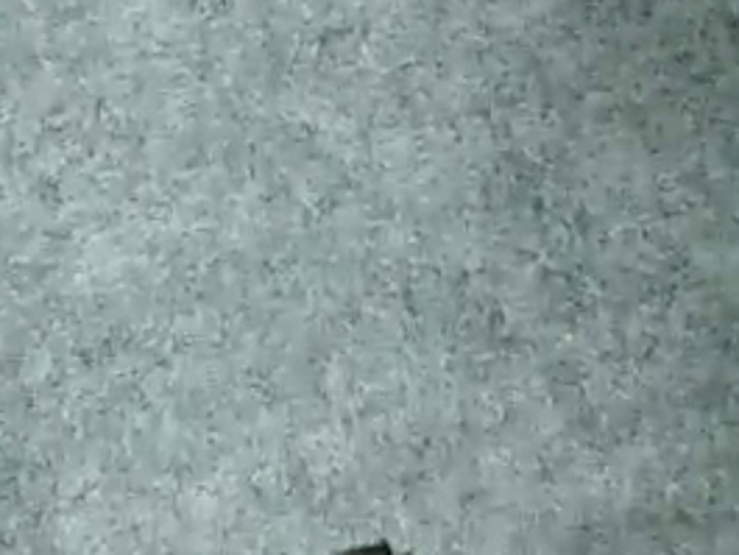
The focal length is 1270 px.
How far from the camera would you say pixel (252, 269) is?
250 mm

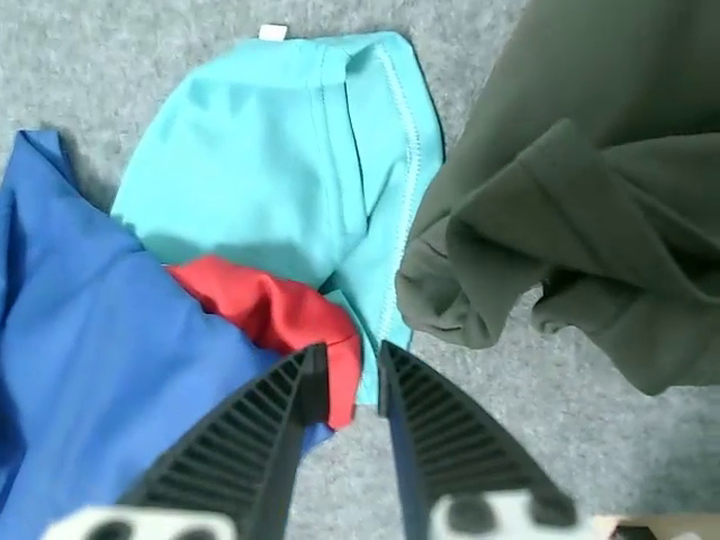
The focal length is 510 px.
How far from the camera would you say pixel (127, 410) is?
208 mm

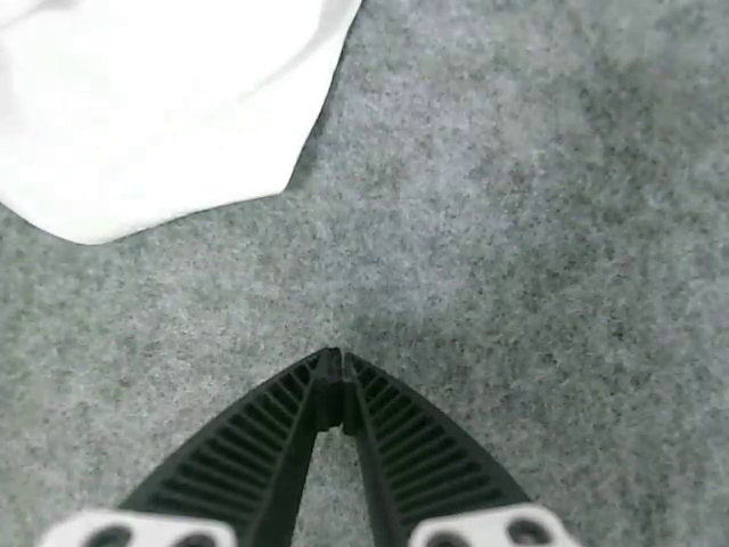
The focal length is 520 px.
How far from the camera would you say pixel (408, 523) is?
78 mm

